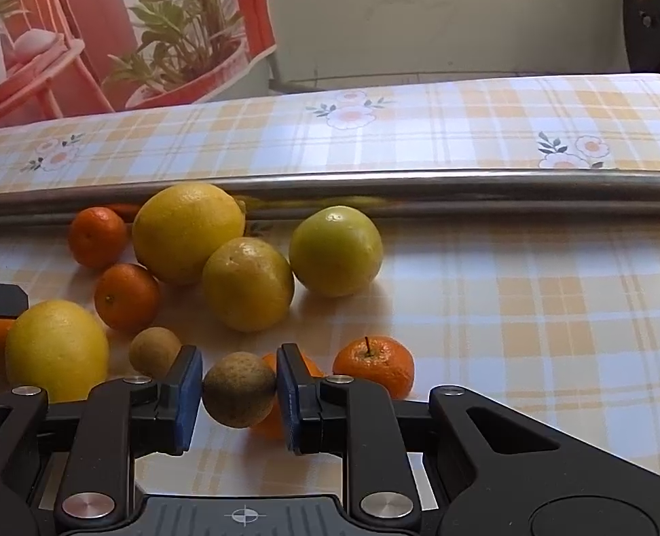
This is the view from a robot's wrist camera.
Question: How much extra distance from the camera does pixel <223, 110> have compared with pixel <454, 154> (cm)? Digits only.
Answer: 8.8

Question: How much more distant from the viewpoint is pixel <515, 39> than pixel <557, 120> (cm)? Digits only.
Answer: 89.6

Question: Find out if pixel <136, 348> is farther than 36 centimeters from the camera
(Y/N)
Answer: N

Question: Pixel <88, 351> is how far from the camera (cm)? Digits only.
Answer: 22.2

